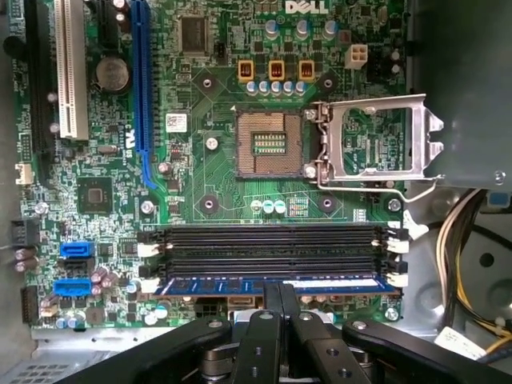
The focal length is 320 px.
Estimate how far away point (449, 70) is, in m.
0.169
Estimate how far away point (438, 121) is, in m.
0.171
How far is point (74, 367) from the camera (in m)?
0.196
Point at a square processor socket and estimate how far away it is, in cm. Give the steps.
Location: (269, 136)
Edge pixels: (269, 112), (269, 178)
Size in pixels = 178 - 112 = 66 px
Physical size ≈ 4.1 cm
Distance = focal length · physical size / size in pixels = 320 · 4.1 / 66 = 19.9 cm
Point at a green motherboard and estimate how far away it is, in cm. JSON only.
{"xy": [241, 68], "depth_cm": 19.2}
